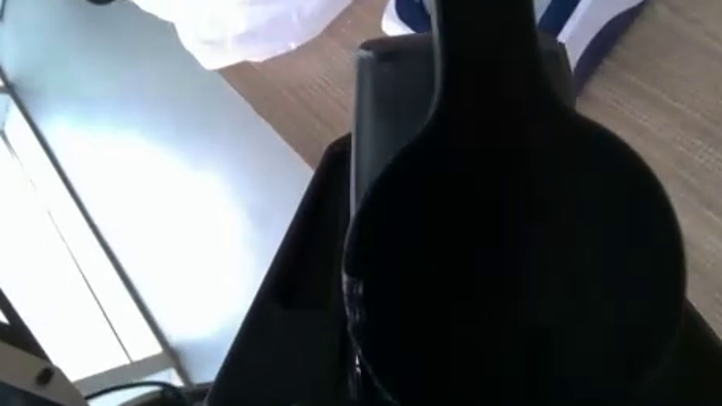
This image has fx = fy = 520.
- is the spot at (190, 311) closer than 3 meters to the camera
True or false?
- true
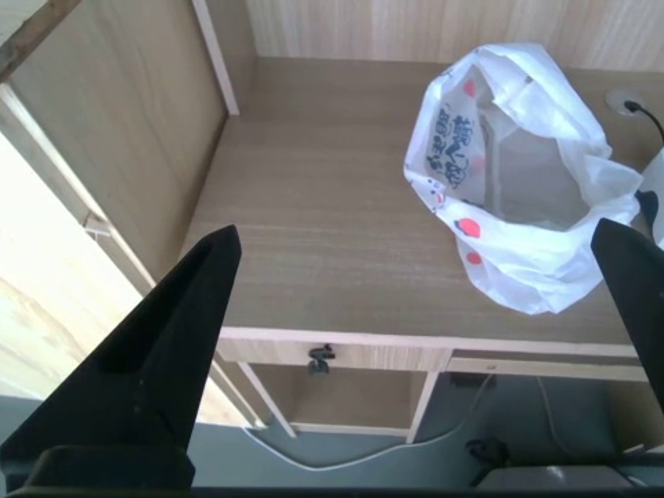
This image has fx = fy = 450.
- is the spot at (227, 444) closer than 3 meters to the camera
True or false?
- true
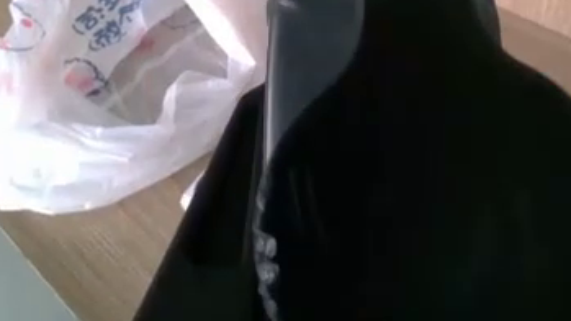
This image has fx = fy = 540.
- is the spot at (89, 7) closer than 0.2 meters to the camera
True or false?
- false
